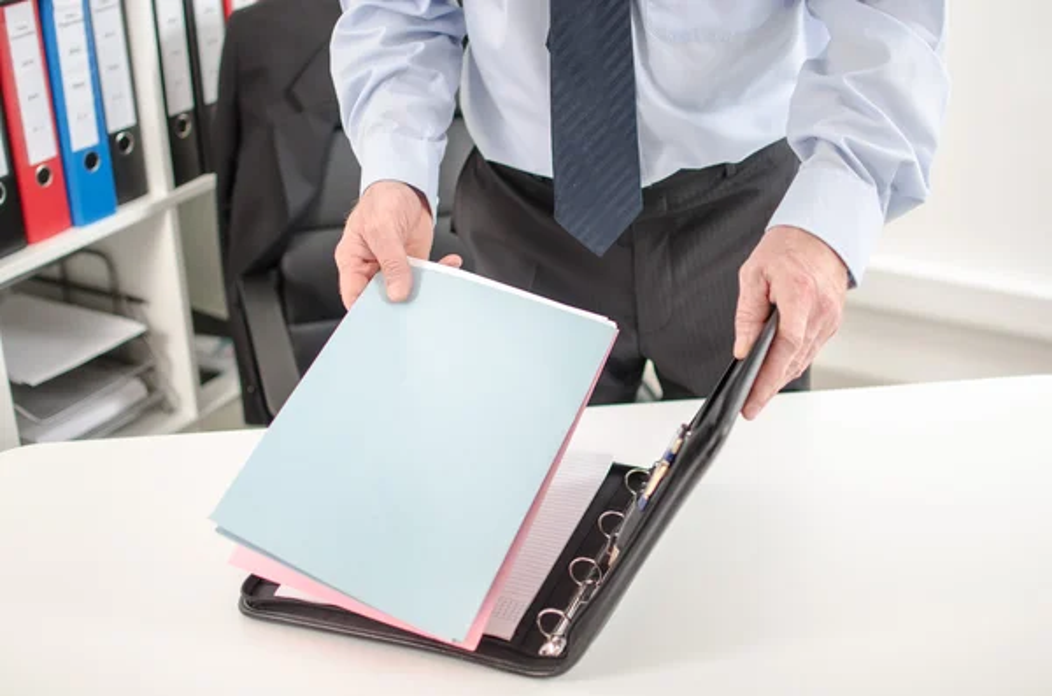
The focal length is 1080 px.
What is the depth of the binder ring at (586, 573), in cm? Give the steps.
Opposite edges: (568, 572), (603, 572)
Actual size ≈ 3.0 cm
Size in the image = 603 − 568 = 35 px
Distance = focal length × actual size / size in the image = 1080 × 3.0 / 35 = 92.6 cm
